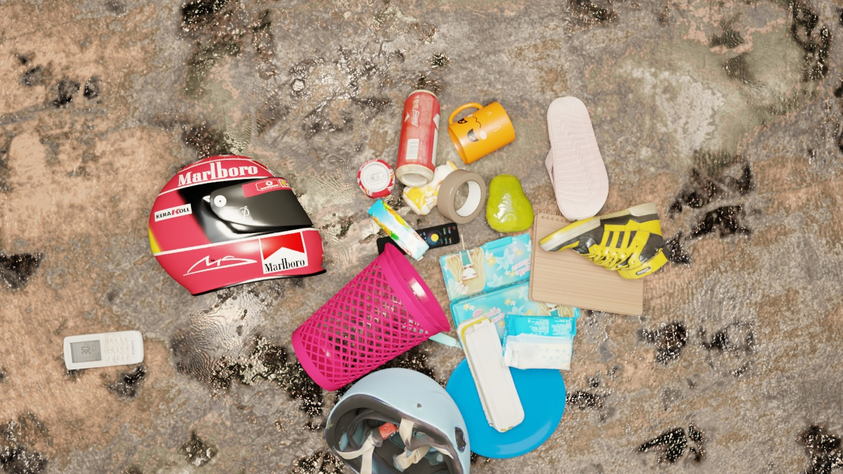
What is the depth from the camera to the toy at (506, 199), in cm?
109.9
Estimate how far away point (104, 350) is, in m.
1.07
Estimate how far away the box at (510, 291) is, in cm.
109.3
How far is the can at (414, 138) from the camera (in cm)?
105.9
